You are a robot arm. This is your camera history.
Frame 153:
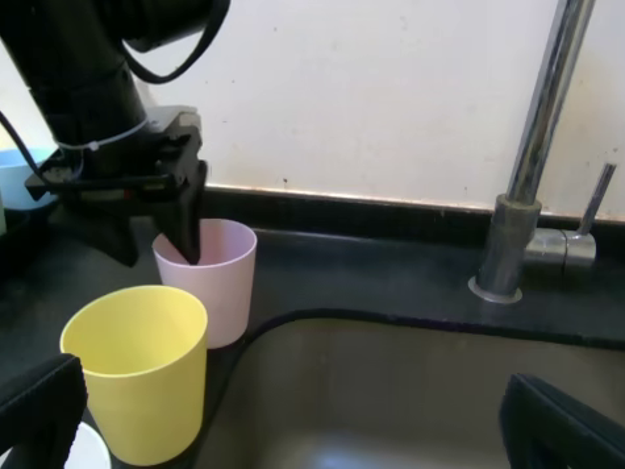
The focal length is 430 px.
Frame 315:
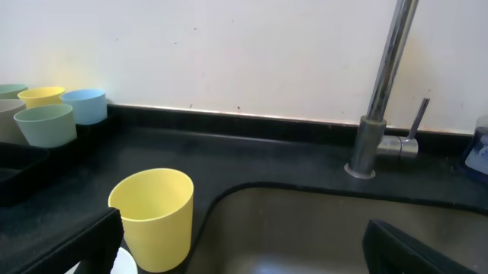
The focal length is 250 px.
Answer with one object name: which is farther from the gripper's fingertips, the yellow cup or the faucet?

The faucet

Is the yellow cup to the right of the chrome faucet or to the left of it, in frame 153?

Left

